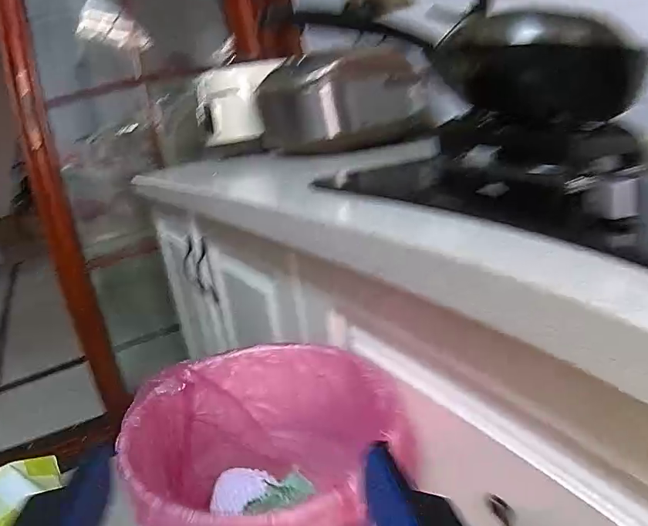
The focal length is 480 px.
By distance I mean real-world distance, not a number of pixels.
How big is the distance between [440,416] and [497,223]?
0.169 metres

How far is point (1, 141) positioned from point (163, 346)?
14.882ft

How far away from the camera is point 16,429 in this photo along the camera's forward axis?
57.65 inches

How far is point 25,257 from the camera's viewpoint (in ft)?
14.131

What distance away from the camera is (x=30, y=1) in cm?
103.2

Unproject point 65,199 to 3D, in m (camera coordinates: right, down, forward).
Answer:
(-0.715, -0.202, 1.201)

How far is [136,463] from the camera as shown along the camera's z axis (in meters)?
0.354

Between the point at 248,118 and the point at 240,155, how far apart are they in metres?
0.095

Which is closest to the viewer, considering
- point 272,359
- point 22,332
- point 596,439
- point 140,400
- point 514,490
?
point 596,439

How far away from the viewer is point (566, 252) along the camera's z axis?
0.913 ft

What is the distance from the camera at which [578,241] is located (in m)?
0.287

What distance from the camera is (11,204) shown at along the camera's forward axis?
15.090 ft

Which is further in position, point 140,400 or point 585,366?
point 140,400

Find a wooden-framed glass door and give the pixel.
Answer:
[79, 150]

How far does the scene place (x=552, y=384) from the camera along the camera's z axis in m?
0.273

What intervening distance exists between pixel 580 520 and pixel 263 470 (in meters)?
0.328

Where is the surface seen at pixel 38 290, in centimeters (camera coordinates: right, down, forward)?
(-213.3, 15.4, 313.8)

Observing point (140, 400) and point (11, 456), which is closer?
point (140, 400)
